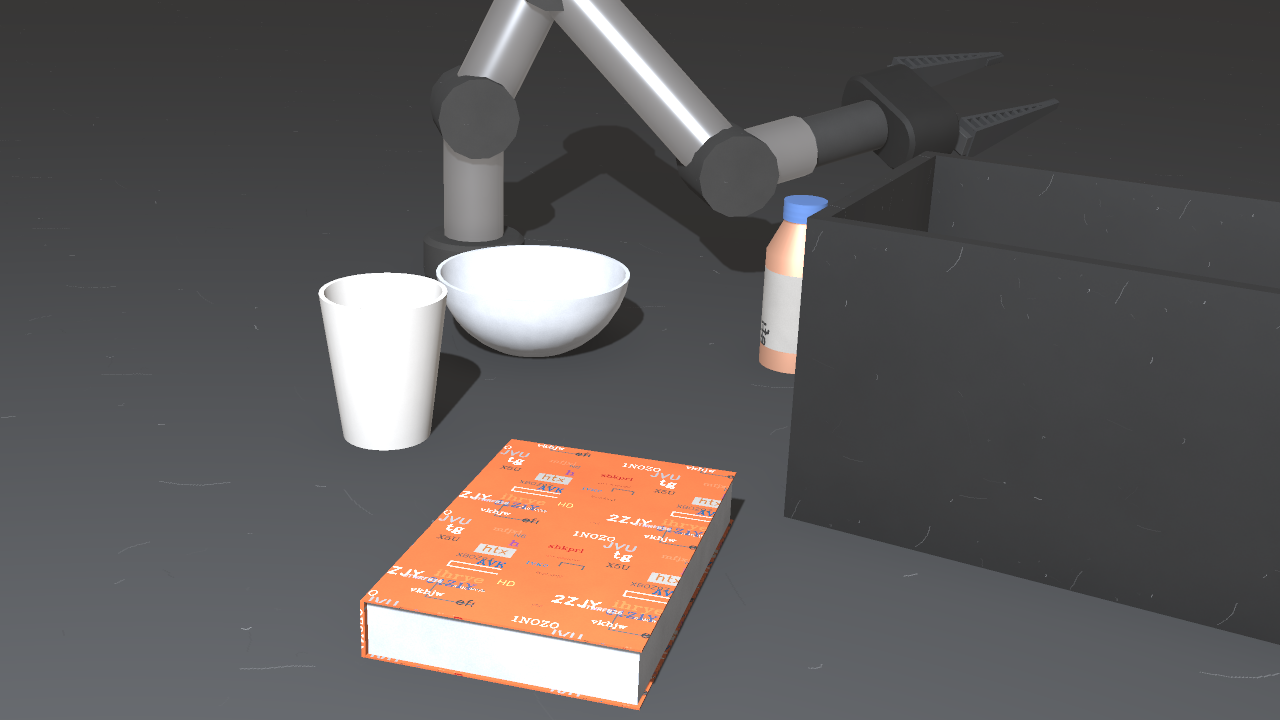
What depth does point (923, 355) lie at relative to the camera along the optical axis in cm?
73.3

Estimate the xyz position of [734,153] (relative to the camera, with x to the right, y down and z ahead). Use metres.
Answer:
(0.071, -0.155, 1.086)

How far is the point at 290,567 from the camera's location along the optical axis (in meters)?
0.73

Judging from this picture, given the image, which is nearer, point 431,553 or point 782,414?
point 431,553

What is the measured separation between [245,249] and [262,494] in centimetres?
49.2

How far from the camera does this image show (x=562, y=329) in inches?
38.86

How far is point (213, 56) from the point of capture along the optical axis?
2.20m

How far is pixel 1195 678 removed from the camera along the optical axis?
66.0 cm

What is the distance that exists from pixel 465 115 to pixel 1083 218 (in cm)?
48.5

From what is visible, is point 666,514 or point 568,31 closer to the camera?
point 666,514

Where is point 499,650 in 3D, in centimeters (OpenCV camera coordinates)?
(-6.1, 12.7, 63.3)

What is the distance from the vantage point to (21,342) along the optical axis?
101.3cm

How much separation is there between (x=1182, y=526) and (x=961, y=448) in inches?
4.38

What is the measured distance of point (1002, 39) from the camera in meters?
2.71

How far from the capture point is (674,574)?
673mm

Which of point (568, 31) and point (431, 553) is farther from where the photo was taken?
point (568, 31)

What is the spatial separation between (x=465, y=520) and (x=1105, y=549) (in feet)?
1.04
